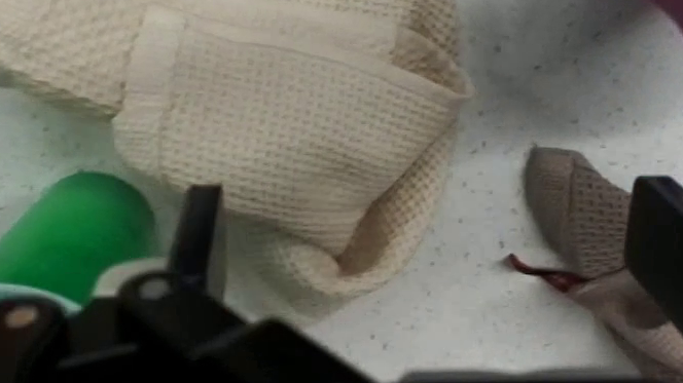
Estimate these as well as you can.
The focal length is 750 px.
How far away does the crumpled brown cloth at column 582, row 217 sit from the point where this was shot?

360 mm

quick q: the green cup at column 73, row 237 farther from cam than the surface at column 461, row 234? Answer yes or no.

no

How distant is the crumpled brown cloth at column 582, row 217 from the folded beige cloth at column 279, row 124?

156 mm

